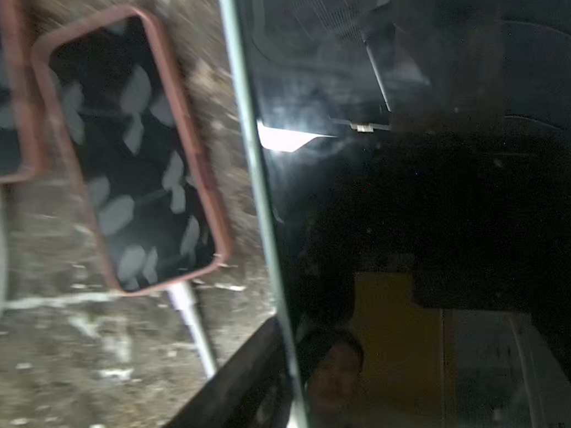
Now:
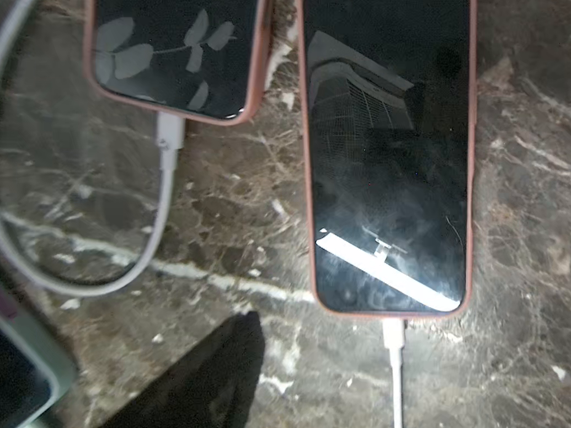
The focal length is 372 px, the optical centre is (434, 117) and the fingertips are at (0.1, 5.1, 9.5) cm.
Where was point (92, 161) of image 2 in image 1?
out of view
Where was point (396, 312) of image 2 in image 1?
[177, 277]
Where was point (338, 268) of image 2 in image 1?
[134, 259]
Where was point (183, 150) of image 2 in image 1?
[6, 209]
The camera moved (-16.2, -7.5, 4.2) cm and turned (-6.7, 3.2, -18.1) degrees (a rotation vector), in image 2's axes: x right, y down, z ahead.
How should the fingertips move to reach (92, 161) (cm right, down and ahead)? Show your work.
In image 1: out of view, so can't triangulate
Estimated depth ≈ 17.7 cm
Right of the camera = (x - centre x) · depth / focal length = (92 - 434) · 17.7 / 372 = -16.3 cm
Down from the camera = (y - centre y) · depth / focal length = (161 - 117) · 17.7 / 372 = 2.1 cm
From the fingertips = (right, down, depth) - fingertips = (-16.3, 2.1, 17.7) - (0.1, 5.1, 9.5) = (-16.4, -3.0, 8.2) cm
Would the fingertips close on that exact spot? no
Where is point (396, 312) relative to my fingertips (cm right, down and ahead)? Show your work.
In image 1: (177, 277)
Lens distortion: small
Corrected for the turn = (177, 277) rotated by (6.7, -3.2, 18.1) degrees = (122, 144)
Disparity in x = 122 - 396 = -274 px
Pixels from centre = 122 - 434 = -312 px
Depth = (focal length · move right - pixels from centre · move ahead) / disparity = (372 · (-16.2) - (-312) · 4.2) / (-274) = (-6026.4 - (-1310.4)) / (-274) = -4716 / (-274) = 17.2 cm
Right of the camera ≈ -1.8 cm
Down from the camera ≈ 8.4 cm
From the fingertips = (right, down, depth) - fingertips = (-1.8, 8.4, 17.2) - (0.1, 5.1, 9.5) = (-1.9, 3.3, 7.7) cm
Would the fingertips close on that exact spot? no
